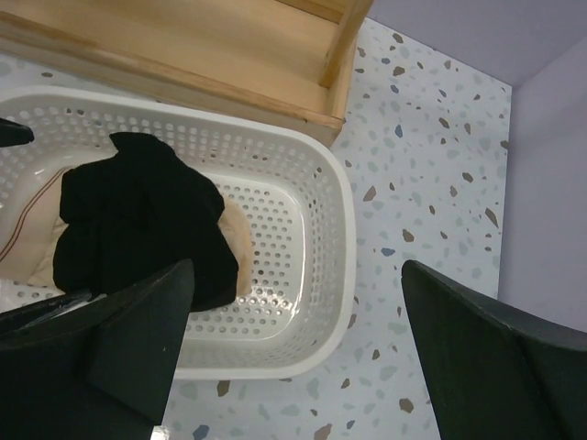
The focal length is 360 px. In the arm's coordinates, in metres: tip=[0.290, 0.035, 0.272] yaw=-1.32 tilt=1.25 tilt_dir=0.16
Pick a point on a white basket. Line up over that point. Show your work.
White basket: at (288, 182)
Spot straight below the gripper: (239, 324)
Gap right in the picture ≈ 0.046 m
Gap up in the picture ≈ 0.164 m
Picture right, in the arm's axes = (cos(yaw), sin(yaw)) = (cos(-1.32), sin(-1.32)) = (0.248, -0.969)
Picture up, in the arm's axes = (-sin(yaw), cos(yaw)) = (0.969, 0.248)
Move = gap right · picture right + gap up · picture up = 0.046 · (0.248, -0.969) + 0.164 · (0.969, 0.248) = (0.170, -0.004) m
Target = tip + move = (0.290, 0.035) + (0.170, -0.004) = (0.460, 0.031) m
Length of the move = √(0.170² + (-0.004)²) = 0.170 m
Lined up before the move (within 0.02 m)? 0.170 ≥ 0.02, so no
